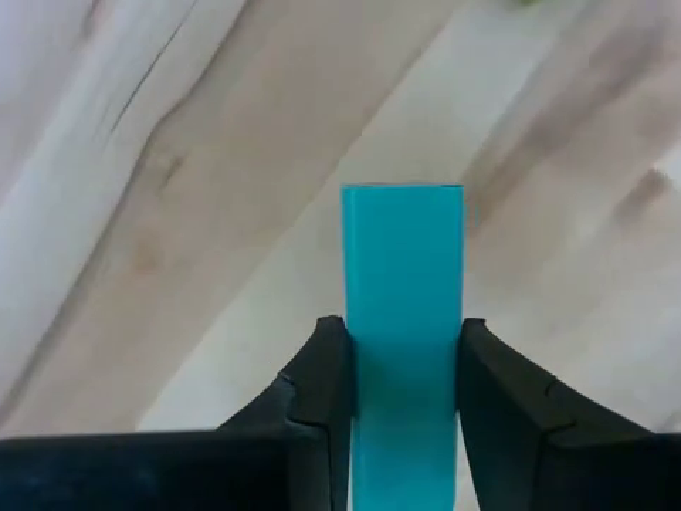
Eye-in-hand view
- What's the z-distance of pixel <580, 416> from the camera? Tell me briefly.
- The camera is 6.1 centimetres from pixel <580, 416>.
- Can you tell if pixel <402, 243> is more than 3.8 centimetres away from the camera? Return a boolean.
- True
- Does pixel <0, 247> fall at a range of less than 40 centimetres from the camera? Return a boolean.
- True
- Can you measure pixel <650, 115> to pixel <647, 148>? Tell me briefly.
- I'd say 1.1 centimetres.
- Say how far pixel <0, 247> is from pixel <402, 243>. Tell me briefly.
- 16.5 centimetres
